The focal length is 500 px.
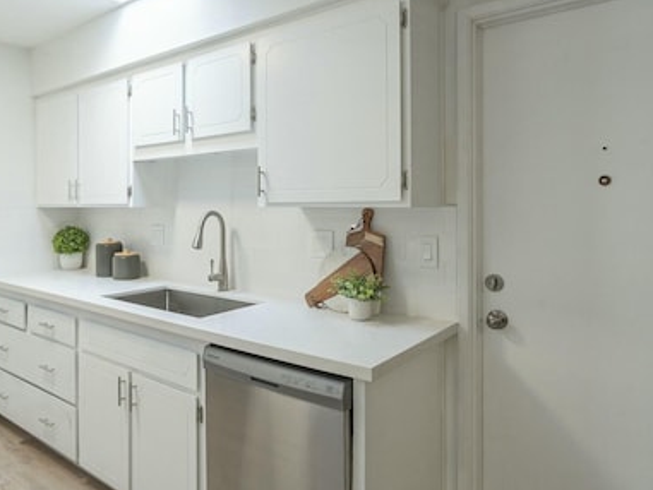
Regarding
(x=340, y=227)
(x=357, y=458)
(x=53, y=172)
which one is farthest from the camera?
(x=53, y=172)

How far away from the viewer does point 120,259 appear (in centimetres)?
284

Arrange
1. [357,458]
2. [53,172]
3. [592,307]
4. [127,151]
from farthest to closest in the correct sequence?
[53,172] > [127,151] > [592,307] > [357,458]

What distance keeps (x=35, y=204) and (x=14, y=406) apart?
1.32m

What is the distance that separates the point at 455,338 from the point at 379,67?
102cm

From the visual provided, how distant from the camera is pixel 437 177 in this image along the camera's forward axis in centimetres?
186

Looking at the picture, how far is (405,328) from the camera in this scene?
1.84 metres

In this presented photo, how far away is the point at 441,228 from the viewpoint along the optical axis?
1935mm

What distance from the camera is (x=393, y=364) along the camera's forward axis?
1.51 meters

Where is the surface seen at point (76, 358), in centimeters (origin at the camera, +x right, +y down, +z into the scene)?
(-122, 55, 234)

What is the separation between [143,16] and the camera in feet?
7.86

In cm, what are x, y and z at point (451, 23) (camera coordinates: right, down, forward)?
(46, -84, 185)

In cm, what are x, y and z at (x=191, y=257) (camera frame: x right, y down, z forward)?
(-77, 7, 275)

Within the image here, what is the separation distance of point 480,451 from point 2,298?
2.72 meters

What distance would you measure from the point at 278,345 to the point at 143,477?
99 cm

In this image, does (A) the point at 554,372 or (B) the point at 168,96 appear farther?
(B) the point at 168,96

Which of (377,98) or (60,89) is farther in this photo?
(60,89)

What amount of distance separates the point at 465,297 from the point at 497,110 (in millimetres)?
696

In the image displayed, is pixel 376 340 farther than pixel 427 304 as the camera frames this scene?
No

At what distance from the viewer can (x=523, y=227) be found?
6.06 feet

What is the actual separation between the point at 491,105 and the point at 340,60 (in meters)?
0.58

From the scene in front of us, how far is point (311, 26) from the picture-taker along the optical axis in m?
1.84

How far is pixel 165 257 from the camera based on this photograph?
2886 millimetres
